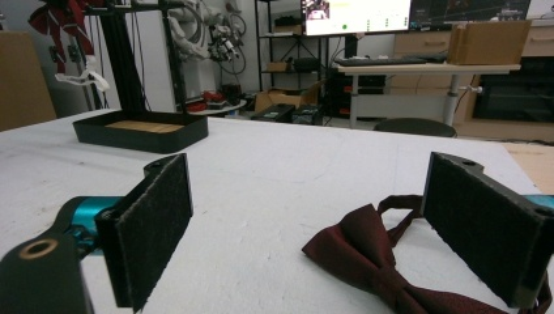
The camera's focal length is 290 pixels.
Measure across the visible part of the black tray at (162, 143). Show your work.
Actual size ≈ 20.6 cm
Edge pixels: (73, 126), (206, 135)
Size in pixels = sqrt((206 - 73)^2 + (135 - 126)^2) = 133 px
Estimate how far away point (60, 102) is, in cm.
208.4
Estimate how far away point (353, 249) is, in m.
0.173
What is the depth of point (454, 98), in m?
1.624
